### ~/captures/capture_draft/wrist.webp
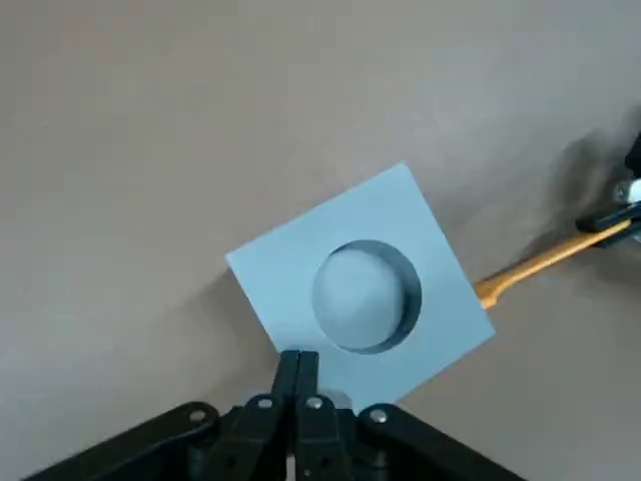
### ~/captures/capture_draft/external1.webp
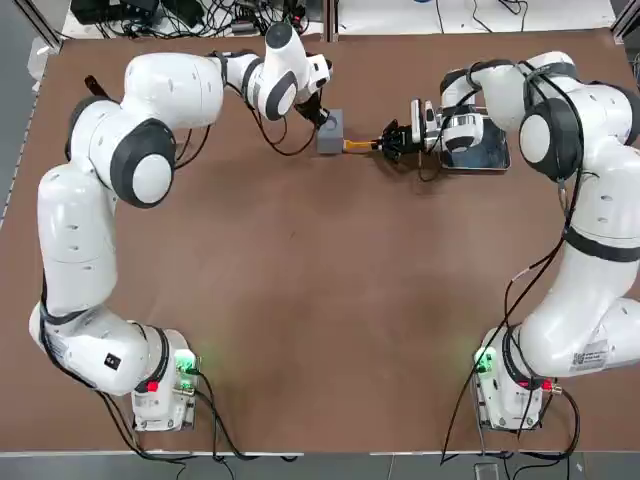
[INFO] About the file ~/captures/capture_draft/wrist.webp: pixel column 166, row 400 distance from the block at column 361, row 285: 13.9 centimeters
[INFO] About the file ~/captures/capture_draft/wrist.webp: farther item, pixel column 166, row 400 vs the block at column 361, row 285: pixel column 166, row 400
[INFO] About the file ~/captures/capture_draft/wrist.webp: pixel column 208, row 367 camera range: 23.3 centimeters
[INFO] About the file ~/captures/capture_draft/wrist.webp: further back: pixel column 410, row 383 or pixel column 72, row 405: pixel column 72, row 405
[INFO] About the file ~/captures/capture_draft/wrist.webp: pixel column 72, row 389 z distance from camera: 22.0 centimeters
